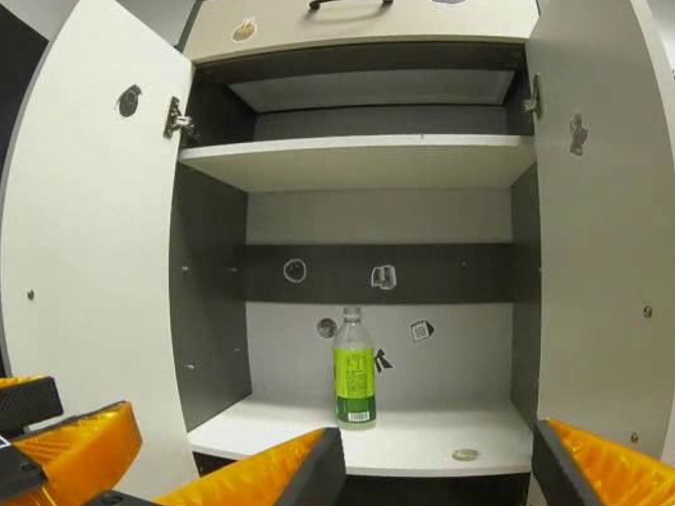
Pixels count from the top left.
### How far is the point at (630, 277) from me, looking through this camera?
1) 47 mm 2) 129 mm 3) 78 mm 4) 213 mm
4

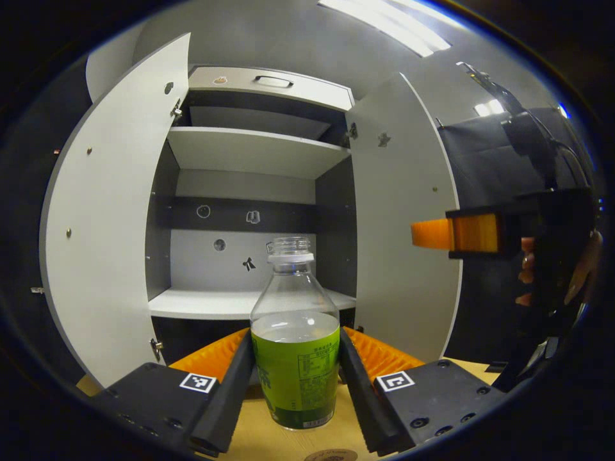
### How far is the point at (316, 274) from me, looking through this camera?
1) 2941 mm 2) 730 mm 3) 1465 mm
2

